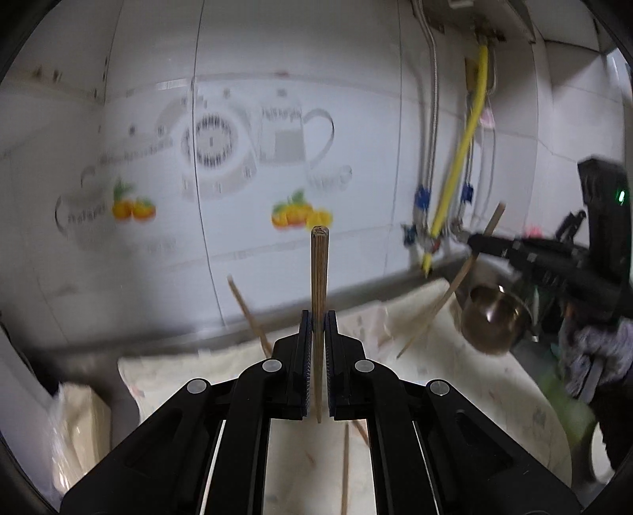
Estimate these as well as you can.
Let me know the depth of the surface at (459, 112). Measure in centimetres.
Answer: Approximately 41.2 cm.
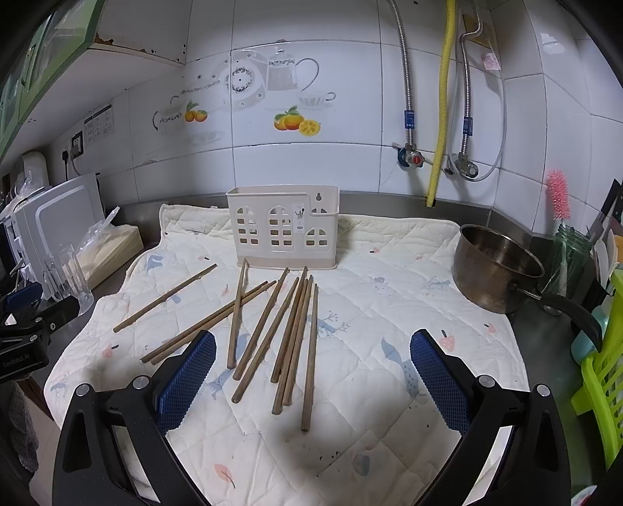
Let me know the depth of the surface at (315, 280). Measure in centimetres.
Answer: Approximately 41.0 cm.
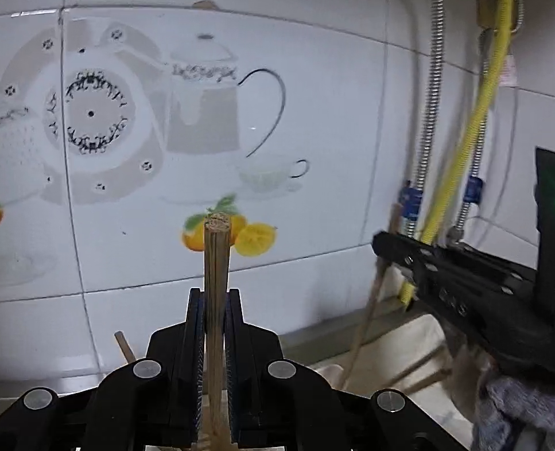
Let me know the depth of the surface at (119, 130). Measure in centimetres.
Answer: Approximately 25.3 cm.
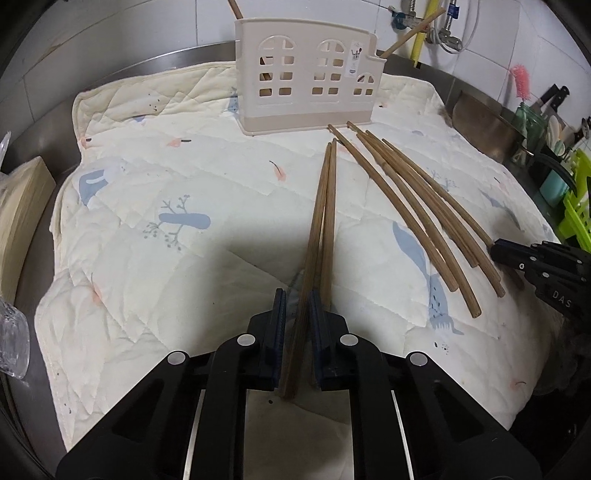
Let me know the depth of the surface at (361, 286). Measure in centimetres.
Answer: Approximately 14.1 cm.
